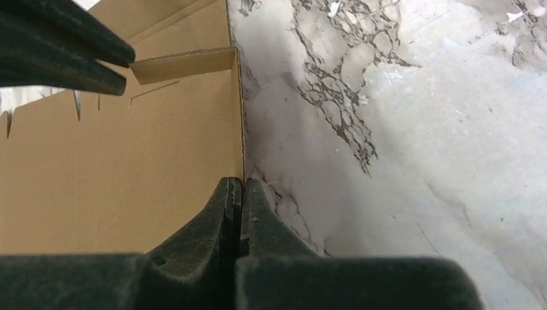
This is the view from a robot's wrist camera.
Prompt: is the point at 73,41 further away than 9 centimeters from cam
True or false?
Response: true

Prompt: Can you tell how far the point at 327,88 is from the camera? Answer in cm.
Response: 21.2

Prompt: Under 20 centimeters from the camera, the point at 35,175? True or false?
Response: false

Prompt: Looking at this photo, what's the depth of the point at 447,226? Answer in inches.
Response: 7.1

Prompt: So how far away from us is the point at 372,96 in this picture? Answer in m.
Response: 0.200

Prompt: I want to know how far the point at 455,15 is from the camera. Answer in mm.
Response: 185

